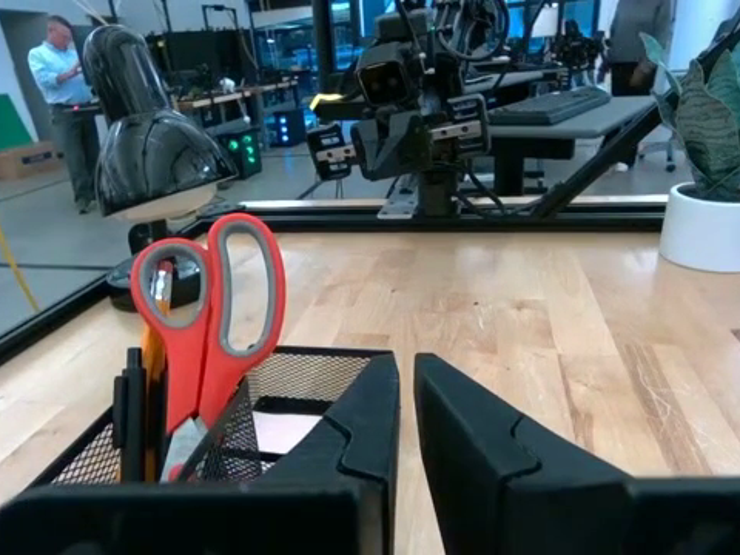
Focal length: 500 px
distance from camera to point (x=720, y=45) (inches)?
21.4
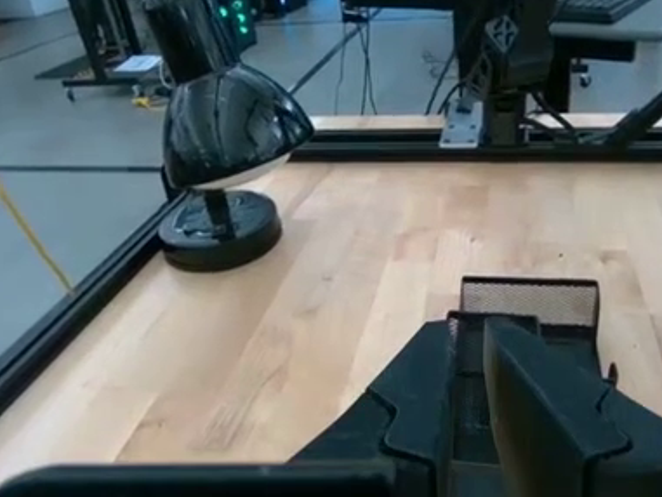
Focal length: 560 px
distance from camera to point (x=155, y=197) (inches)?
113.9
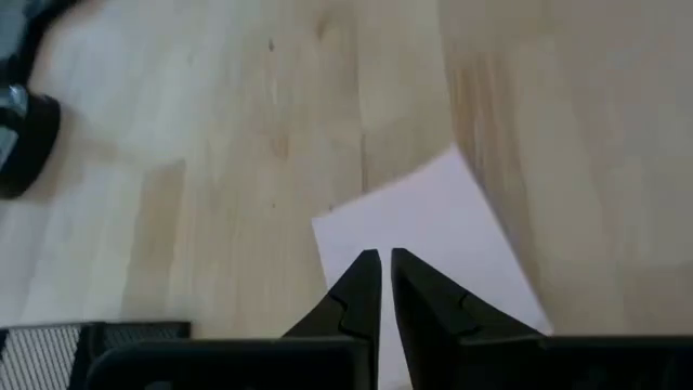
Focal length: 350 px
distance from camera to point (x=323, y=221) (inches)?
7.0
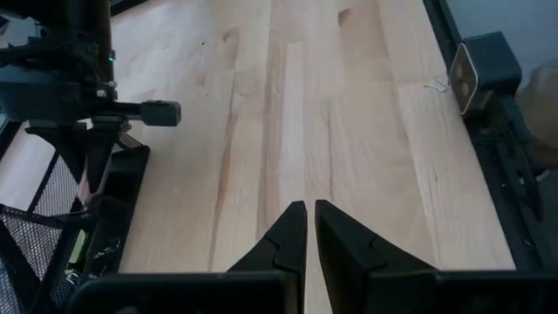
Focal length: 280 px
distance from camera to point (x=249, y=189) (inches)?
10.9
